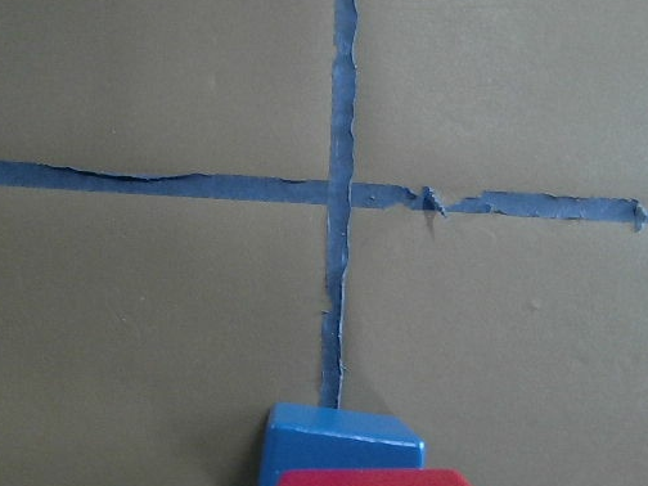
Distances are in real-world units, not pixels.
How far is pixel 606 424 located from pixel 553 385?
27 millimetres

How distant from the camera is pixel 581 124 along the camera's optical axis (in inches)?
10.04

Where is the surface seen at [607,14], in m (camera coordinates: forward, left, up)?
(0.262, -0.124, 0.100)

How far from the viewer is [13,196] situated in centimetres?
23.6

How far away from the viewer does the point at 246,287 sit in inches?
9.35

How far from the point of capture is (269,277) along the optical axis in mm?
239

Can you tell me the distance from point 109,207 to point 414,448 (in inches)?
5.81

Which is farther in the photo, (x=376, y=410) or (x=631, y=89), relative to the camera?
(x=631, y=89)

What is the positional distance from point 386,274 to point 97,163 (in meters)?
0.124

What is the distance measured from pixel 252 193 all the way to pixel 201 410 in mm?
88

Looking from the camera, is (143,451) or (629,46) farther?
(629,46)

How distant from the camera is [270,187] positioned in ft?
0.798

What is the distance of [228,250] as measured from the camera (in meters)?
0.239

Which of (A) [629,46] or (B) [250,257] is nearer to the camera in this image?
(B) [250,257]

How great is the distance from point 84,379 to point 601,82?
24.6 centimetres

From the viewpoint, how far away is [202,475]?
0.228m

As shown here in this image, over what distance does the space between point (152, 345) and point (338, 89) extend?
128 mm

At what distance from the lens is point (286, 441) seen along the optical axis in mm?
184

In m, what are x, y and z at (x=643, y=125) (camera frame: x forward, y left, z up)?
(0.257, -0.138, 0.051)

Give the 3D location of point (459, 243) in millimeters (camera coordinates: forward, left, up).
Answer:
(245, -56, 0)

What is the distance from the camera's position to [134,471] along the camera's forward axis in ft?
0.742
